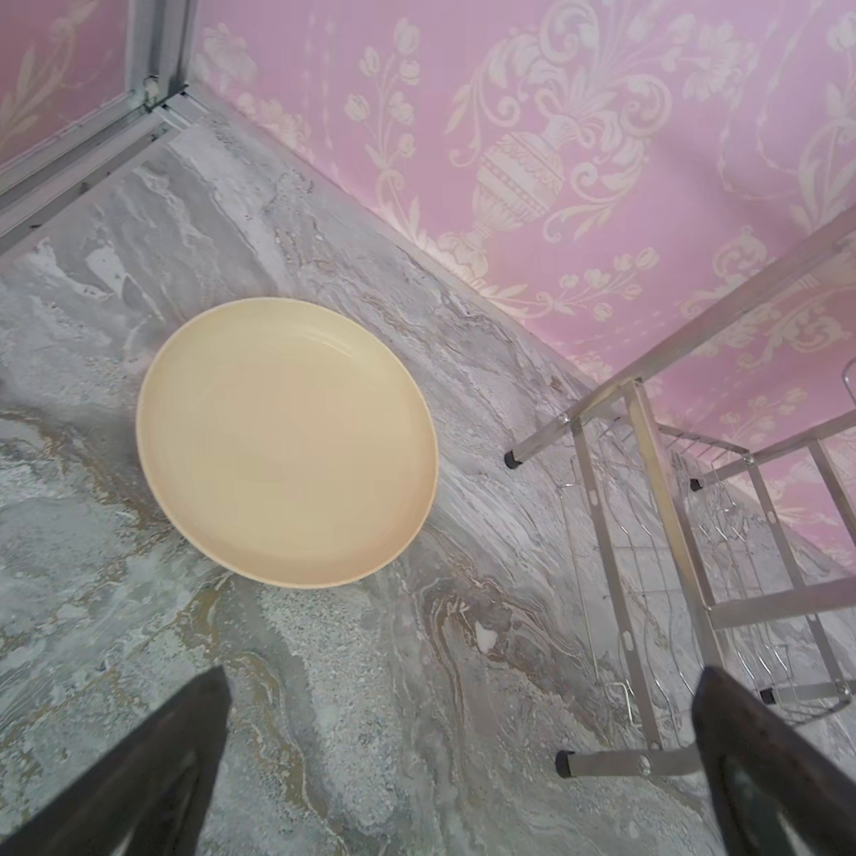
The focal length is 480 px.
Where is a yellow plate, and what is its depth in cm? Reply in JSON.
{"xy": [287, 438], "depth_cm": 34.1}
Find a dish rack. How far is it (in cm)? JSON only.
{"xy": [701, 610], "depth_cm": 28.0}
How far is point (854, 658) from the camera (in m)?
0.68
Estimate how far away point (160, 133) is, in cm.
39.6
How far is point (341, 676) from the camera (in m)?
0.30
